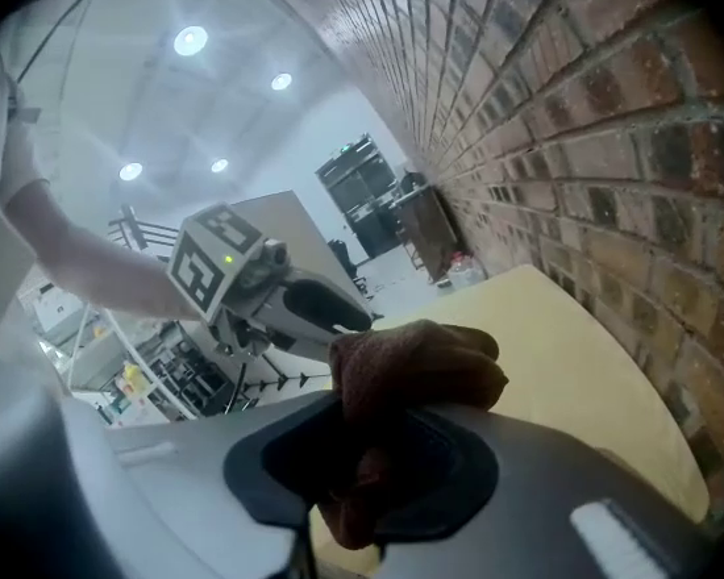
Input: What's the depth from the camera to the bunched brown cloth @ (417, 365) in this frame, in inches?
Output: Estimated at 3.3 in.
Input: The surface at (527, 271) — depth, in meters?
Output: About 0.427 m.
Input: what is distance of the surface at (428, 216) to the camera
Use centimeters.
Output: Depth: 172.8 cm.
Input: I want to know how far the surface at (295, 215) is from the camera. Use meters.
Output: Close to 1.969 m.
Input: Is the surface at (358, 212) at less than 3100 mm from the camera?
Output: No.
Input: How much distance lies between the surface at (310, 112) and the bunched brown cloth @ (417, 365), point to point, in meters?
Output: I get 6.241 m.
